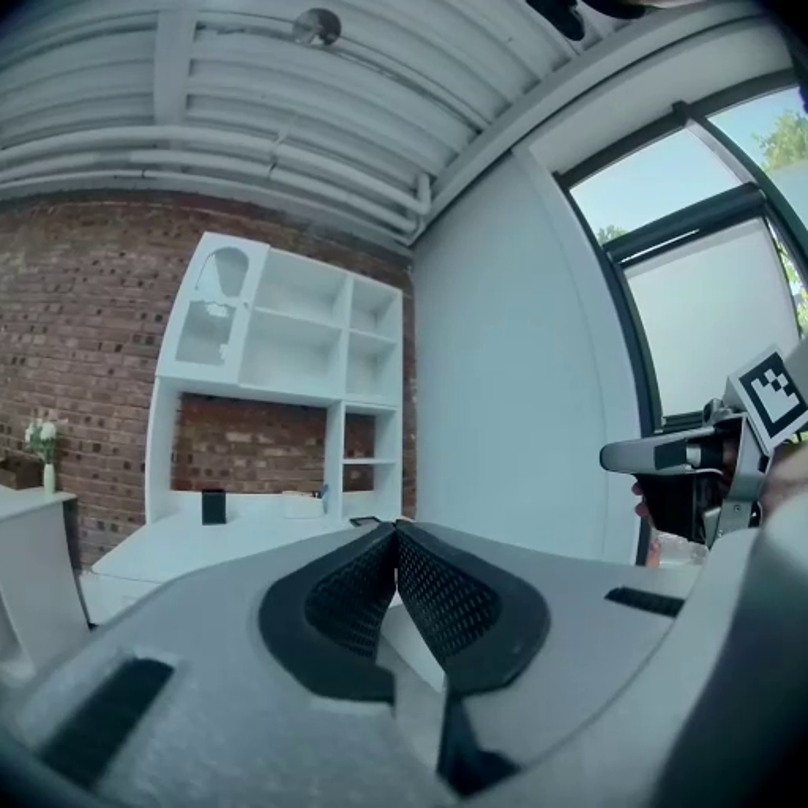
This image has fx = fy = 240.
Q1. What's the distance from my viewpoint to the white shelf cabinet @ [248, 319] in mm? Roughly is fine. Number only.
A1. 800

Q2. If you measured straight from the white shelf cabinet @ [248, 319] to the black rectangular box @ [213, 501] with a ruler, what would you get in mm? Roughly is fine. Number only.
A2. 673

